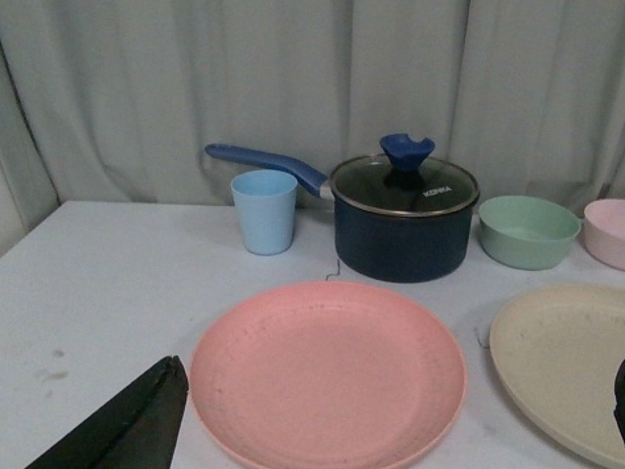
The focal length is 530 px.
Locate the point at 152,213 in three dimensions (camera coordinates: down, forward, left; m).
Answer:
(-0.029, 0.751, 0.223)

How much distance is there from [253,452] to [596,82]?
559 mm

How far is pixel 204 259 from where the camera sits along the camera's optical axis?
638 mm

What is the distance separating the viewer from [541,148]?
65.6 cm

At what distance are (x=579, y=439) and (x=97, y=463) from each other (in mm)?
385

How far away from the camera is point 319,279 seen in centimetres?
59.9

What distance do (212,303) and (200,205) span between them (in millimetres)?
242

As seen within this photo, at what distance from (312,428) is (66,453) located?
355 millimetres

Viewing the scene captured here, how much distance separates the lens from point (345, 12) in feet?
1.945

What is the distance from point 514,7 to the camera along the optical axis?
0.558 metres

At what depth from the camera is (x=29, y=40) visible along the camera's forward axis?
2.071 feet

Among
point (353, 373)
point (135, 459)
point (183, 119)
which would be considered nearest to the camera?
point (135, 459)

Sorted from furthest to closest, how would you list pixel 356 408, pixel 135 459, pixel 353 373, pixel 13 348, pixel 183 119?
pixel 183 119, pixel 13 348, pixel 353 373, pixel 356 408, pixel 135 459

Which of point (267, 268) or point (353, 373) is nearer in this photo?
point (353, 373)

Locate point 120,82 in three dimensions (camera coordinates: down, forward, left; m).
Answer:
(-0.185, 0.660, 0.233)

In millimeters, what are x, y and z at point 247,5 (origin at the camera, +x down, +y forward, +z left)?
(-250, 588, 70)

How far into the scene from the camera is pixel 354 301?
52.7 centimetres

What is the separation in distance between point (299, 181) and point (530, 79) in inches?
11.58

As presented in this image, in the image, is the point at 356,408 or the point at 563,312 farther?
the point at 563,312

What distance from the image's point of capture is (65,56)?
25.28 inches

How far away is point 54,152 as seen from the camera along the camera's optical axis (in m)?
0.726

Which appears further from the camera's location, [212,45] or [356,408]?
[212,45]

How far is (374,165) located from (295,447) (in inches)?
13.82
